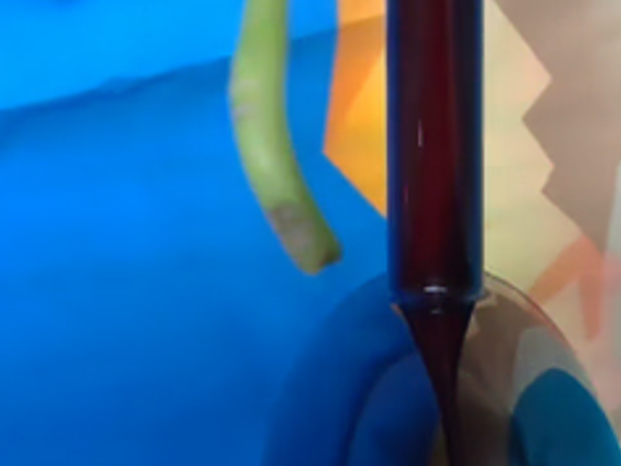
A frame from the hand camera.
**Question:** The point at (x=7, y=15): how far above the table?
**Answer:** 0 millimetres

